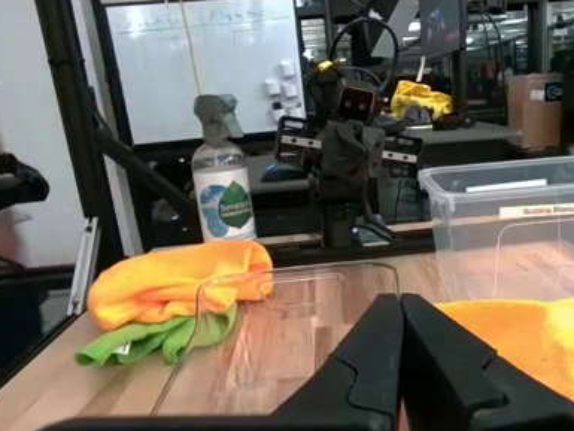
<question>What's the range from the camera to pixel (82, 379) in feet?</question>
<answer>1.7</answer>
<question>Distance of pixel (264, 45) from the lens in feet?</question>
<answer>11.6</answer>
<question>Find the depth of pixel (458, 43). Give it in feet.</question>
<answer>3.7</answer>
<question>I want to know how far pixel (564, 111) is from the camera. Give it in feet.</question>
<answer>7.2</answer>
